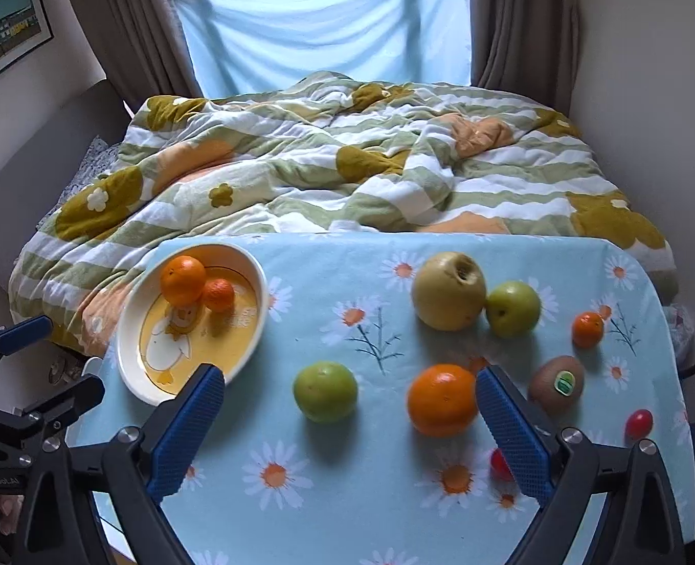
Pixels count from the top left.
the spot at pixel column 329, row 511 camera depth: 20.7 centimetres
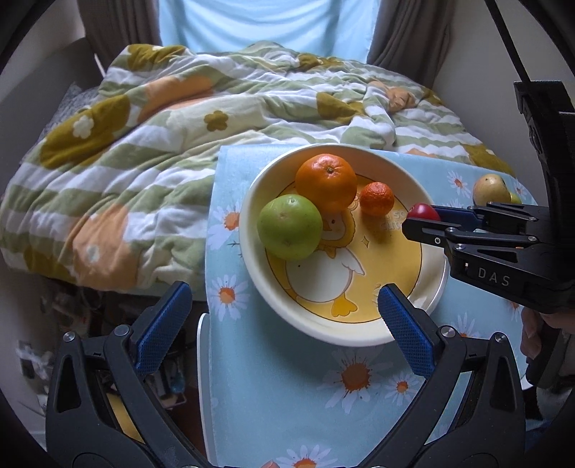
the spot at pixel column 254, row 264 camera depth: 15.5 centimetres
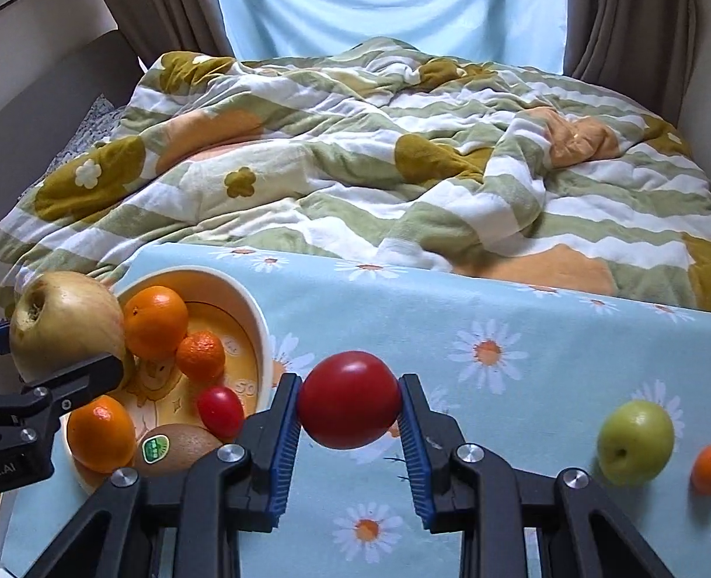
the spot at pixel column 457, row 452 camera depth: 7.3 centimetres
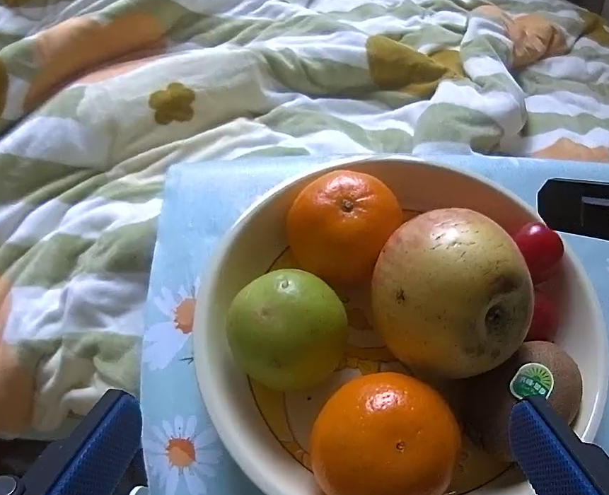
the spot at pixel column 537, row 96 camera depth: 67.8 centimetres
